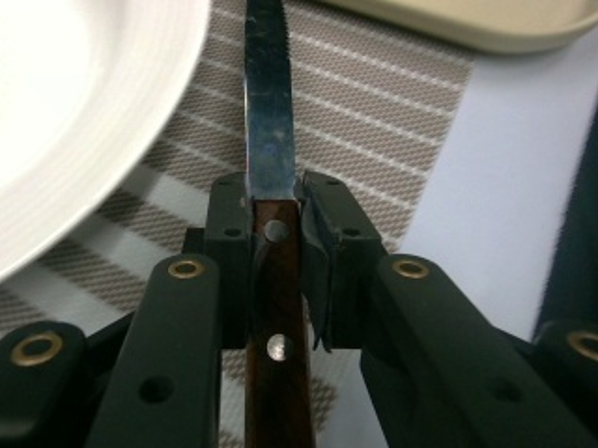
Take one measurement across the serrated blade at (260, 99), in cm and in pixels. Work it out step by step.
Real size: about 1.2 cm
Edge pixels: (244, 100), (289, 99)
Size in the image = sqrt((289 - 244)^2 + (100 - 99)^2) = 45 px
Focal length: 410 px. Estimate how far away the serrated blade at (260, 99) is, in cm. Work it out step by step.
Distance = focal length * real size / size in the image = 410 * 1.2 / 45 = 10.9 cm
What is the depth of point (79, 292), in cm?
12.1
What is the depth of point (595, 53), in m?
0.144
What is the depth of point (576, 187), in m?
0.125
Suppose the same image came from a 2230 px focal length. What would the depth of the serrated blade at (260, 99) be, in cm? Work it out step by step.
Distance = focal length * real size / size in the image = 2230 * 1.2 / 45 = 59.5 cm
